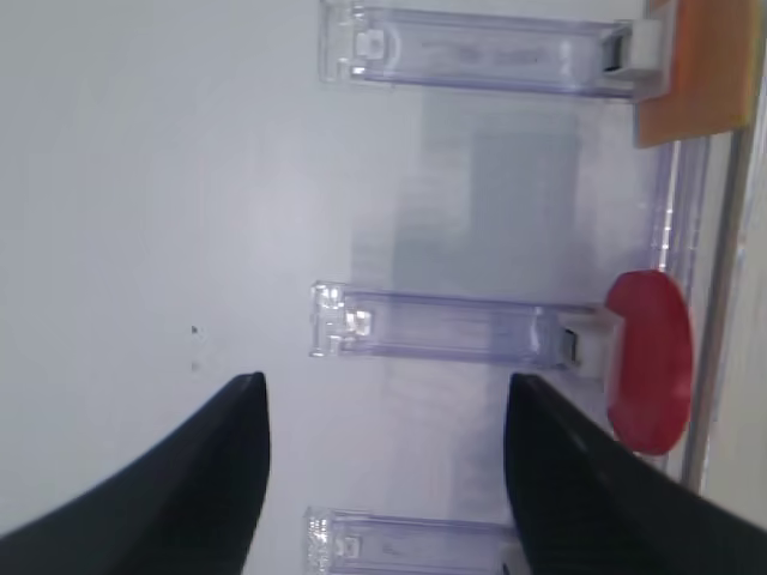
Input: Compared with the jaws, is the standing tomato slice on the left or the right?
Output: Right for the standing tomato slice.
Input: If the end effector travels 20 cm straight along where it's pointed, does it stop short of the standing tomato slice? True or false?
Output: False.
